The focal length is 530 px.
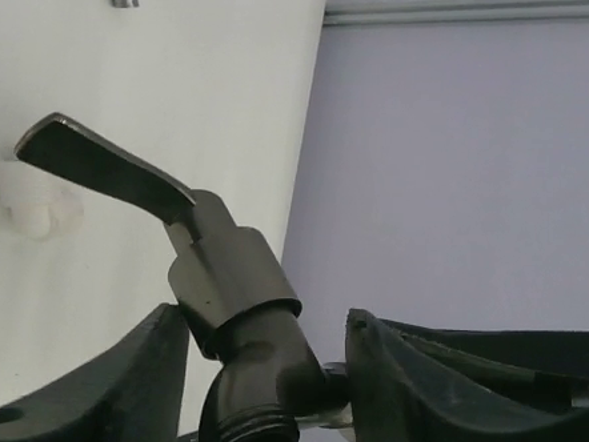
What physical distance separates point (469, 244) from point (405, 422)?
777mm

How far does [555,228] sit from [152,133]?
593mm

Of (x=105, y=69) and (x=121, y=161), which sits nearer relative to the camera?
(x=121, y=161)

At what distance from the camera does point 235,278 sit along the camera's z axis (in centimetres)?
13.3

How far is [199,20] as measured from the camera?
544mm

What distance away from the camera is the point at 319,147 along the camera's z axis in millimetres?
918

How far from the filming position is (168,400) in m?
0.085

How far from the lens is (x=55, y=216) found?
34.1 cm

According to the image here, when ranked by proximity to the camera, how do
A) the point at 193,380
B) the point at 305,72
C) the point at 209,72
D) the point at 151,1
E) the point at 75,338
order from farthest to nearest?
the point at 305,72
the point at 209,72
the point at 151,1
the point at 75,338
the point at 193,380

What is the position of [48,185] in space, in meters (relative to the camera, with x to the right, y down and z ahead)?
(-0.158, -0.023, 0.332)

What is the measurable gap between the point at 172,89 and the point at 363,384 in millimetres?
467

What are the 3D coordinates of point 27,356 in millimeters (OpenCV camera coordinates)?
(-195, 98, 367)

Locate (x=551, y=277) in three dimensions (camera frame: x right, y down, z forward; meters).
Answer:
(0.370, 0.082, 0.760)

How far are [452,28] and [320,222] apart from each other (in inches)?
15.21

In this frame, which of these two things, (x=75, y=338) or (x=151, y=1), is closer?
(x=75, y=338)

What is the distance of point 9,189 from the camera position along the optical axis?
322 mm

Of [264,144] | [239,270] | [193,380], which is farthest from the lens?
[264,144]

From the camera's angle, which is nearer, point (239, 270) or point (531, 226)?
point (239, 270)

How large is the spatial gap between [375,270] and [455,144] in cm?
23.7

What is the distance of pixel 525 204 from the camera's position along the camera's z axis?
2.605 ft

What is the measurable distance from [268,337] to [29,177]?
26.0 cm

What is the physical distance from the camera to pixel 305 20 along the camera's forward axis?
81.9 centimetres

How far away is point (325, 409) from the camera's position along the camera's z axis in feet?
0.404
